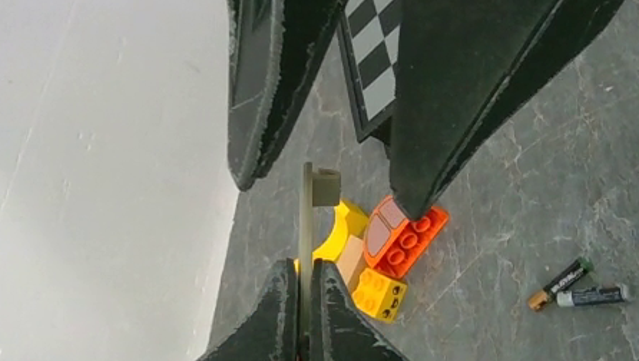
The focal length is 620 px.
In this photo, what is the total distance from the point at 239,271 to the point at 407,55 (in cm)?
52.2

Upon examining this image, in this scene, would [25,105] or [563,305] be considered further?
[25,105]

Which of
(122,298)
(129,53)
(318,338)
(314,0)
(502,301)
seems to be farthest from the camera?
(129,53)

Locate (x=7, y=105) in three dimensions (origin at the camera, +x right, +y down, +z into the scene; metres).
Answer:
(-0.312, -0.075, 0.616)

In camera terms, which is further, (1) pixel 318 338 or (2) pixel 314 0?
(2) pixel 314 0

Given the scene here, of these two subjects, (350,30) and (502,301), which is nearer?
(502,301)

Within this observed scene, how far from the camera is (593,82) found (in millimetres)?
406

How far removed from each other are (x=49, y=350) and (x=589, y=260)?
49.0cm

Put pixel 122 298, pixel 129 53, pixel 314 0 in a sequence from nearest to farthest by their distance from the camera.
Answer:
pixel 314 0
pixel 122 298
pixel 129 53

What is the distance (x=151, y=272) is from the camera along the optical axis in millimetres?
671

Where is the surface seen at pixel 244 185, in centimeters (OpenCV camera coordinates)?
(-1.7, 0.1, 14.2)

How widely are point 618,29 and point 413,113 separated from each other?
0.302 meters

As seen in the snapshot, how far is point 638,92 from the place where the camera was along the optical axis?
37.9cm

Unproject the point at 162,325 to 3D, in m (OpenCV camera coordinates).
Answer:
(-0.170, 0.158, 0.665)

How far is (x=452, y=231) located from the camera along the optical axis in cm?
45.4

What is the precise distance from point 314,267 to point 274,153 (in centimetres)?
2.7

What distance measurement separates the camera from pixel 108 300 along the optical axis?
635 mm

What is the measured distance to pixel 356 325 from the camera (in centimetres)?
10.1

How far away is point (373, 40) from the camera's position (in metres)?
0.559

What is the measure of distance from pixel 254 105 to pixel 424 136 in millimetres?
52

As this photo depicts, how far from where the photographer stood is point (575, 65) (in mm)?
424

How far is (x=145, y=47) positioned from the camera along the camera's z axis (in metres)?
0.728
